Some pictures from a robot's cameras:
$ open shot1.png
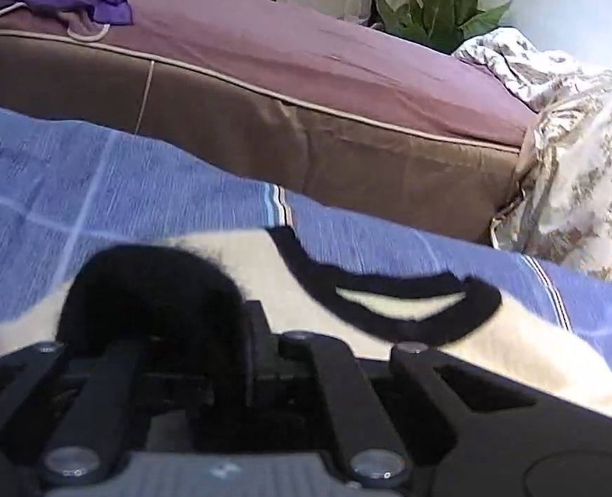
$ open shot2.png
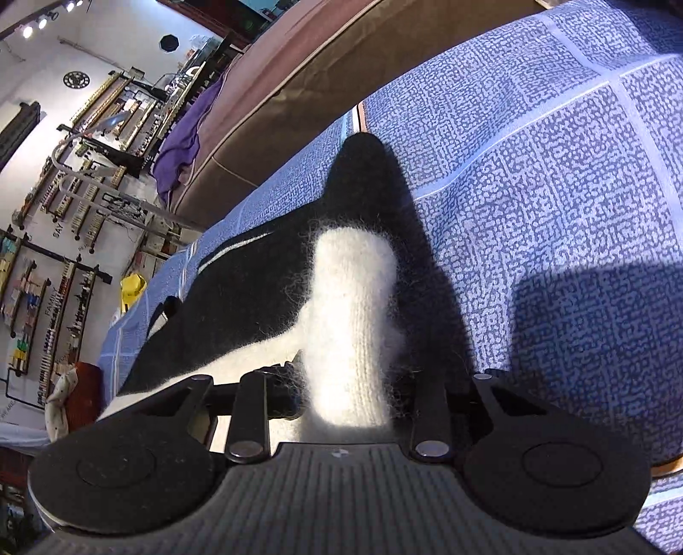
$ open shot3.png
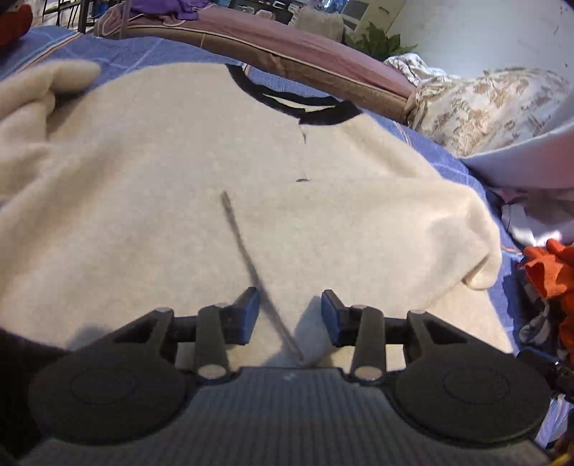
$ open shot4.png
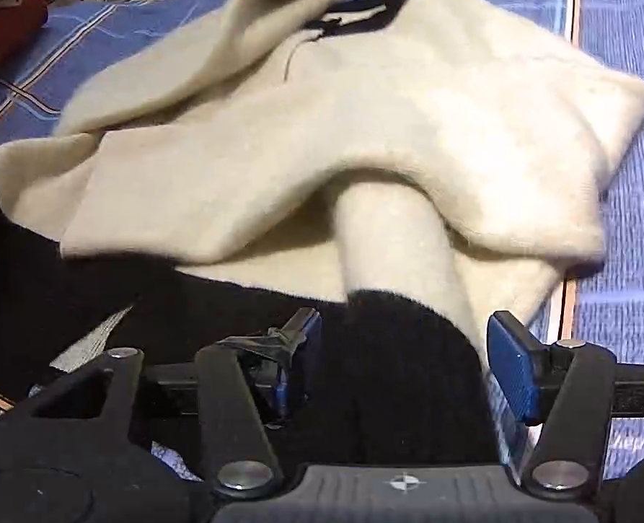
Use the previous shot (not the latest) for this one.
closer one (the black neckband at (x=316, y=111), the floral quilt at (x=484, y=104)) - The black neckband.
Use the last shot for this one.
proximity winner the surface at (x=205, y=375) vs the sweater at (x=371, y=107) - The surface at (x=205, y=375).
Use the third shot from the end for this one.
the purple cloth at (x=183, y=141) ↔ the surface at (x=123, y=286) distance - 197.4 cm.
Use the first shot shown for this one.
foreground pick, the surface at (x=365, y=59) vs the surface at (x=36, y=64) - The surface at (x=36, y=64).
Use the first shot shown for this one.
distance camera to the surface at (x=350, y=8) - 208.1 cm.
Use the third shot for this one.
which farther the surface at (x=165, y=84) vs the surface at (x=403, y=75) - The surface at (x=403, y=75).
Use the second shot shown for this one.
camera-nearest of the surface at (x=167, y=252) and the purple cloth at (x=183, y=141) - The purple cloth at (x=183, y=141).
